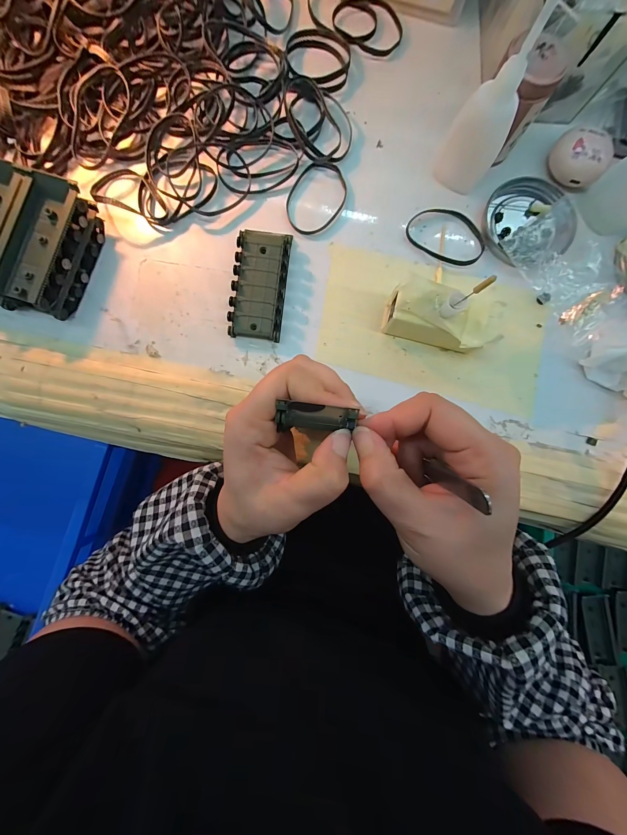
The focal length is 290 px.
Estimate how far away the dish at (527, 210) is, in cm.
26.0
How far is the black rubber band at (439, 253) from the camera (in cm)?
26.1
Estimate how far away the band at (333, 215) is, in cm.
26.1
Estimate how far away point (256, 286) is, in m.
0.240
